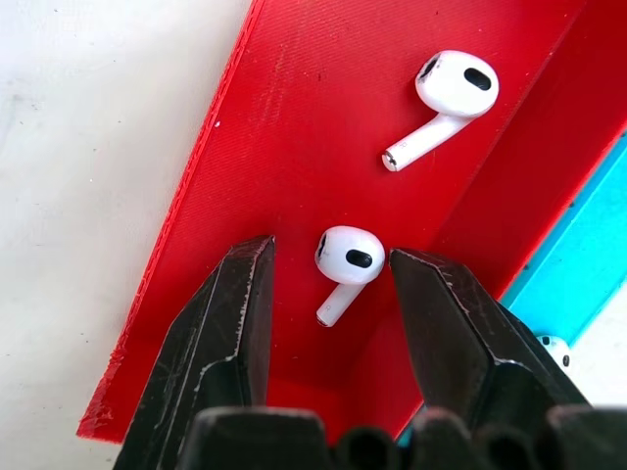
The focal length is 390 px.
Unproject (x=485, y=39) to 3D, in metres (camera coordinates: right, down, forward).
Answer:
(0.043, -0.048, 0.094)

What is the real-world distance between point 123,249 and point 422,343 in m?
0.077

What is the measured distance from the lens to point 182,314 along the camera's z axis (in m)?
0.071

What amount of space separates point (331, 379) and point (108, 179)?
8.6 centimetres

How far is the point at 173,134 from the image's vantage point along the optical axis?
0.301ft

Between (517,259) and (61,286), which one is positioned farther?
(61,286)

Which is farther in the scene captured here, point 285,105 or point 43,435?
point 43,435

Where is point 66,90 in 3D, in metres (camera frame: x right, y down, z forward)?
(-0.054, -0.032, 0.086)

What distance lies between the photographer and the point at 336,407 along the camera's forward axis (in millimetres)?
118

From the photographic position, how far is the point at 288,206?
0.329ft

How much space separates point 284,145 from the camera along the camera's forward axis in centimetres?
9.5

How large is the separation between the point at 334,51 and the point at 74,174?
6.8 centimetres

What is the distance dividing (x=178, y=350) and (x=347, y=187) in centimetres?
5.8

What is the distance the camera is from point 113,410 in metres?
0.087

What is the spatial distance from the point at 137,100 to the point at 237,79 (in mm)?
24

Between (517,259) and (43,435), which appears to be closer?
(517,259)

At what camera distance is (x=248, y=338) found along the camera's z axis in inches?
2.45

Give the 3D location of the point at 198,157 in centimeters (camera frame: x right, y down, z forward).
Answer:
(-2.5, -1.8, 9.0)

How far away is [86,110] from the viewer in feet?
0.288

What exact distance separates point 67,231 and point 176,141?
3.6cm

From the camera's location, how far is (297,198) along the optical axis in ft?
0.328
